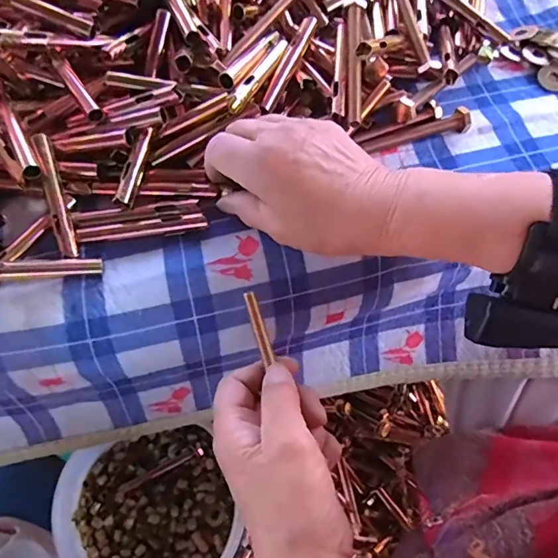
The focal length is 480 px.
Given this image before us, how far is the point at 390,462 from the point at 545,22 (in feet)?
1.635

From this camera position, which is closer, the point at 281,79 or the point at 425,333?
the point at 281,79

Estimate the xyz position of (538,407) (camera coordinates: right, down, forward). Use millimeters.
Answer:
(211, 105, 391)

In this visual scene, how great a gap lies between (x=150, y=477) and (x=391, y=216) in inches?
19.44

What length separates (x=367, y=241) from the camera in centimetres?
27.4

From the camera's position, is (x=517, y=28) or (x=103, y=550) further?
(x=103, y=550)

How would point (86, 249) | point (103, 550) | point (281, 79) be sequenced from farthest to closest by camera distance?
point (103, 550), point (281, 79), point (86, 249)

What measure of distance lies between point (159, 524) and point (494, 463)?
0.409 meters

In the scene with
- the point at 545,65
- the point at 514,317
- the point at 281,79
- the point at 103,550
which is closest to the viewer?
the point at 514,317

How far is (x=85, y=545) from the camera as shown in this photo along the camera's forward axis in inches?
21.87

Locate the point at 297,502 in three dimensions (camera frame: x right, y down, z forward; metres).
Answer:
(0.009, 0.105, 0.226)

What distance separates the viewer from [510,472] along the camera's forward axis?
0.344 m

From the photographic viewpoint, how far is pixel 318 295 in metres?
0.324

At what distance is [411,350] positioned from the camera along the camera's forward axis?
399 mm

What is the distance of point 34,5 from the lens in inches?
12.66

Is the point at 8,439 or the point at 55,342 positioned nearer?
the point at 55,342

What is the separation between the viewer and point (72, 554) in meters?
0.534

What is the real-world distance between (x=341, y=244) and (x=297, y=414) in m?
0.098

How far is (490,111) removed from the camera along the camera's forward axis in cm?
37.3

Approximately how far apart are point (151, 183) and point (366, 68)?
17.6 cm

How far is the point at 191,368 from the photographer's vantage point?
350 millimetres

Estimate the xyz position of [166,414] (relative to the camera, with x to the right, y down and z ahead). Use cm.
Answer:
(-8.9, 10.7, 37.9)

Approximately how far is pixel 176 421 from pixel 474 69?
37.3 centimetres
